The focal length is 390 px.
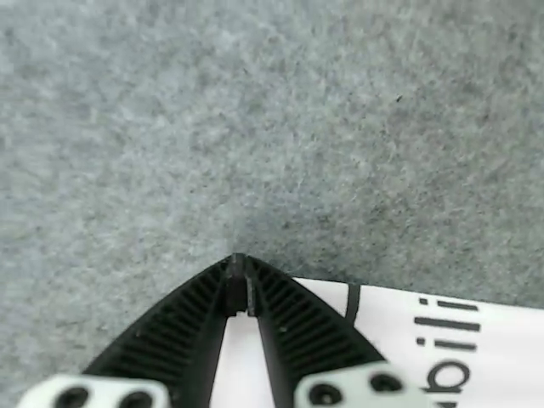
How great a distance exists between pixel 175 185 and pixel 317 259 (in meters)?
0.050

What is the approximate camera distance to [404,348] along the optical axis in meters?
0.127

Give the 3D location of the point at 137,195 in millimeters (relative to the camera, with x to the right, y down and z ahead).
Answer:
(-37, -2, 114)

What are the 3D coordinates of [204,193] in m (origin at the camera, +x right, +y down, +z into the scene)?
(-0.018, -0.002, 0.115)

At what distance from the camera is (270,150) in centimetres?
11.3

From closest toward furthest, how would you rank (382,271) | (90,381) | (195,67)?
(90,381) < (195,67) < (382,271)

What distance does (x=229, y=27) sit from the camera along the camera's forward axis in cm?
10.3

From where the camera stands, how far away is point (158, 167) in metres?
0.112

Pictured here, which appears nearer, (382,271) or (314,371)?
(314,371)

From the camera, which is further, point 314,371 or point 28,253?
point 28,253

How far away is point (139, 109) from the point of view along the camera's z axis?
10.7 centimetres

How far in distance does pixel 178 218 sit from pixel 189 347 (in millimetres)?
41

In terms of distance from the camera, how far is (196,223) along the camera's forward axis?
118mm

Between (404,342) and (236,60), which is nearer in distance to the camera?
(236,60)

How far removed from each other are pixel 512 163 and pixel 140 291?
0.122 m

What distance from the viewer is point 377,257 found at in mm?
125

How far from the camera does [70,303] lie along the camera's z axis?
0.123 m

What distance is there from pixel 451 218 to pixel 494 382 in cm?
6.1

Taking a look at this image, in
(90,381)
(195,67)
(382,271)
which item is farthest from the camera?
(382,271)

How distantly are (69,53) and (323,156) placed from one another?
74 mm

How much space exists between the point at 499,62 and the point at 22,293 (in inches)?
6.19

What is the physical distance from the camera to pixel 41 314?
12.3cm

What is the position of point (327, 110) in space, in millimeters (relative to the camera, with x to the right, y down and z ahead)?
(18, -26, 110)
